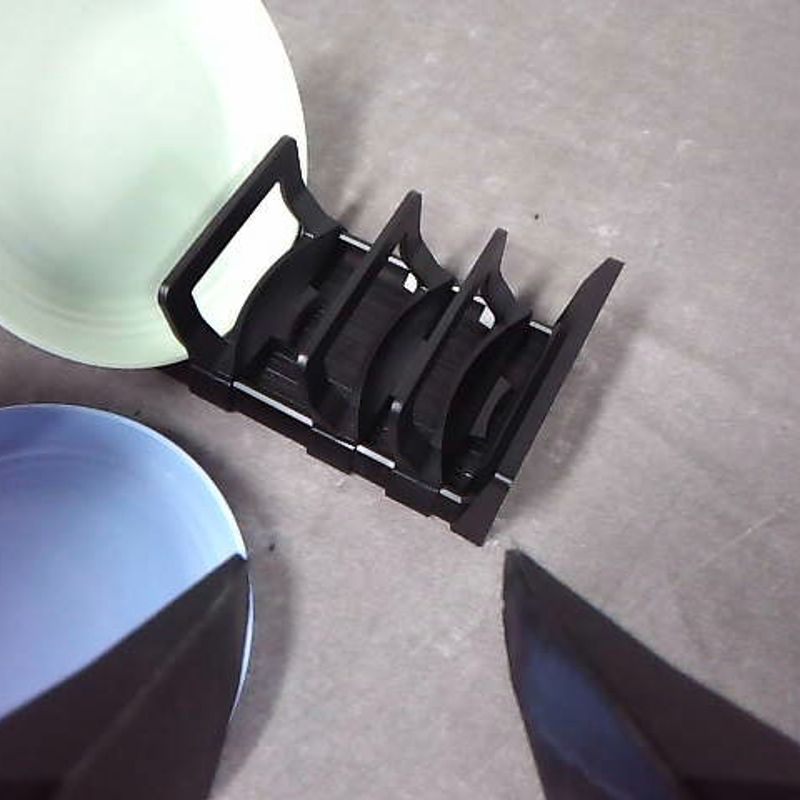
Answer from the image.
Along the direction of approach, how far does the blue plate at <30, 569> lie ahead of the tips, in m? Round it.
Estimated 0.18 m.

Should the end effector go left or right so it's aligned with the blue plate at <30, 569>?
Should be left.

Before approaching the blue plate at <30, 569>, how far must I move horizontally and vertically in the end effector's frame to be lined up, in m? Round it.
It's 0.15 m to the left and 0.12 m down.

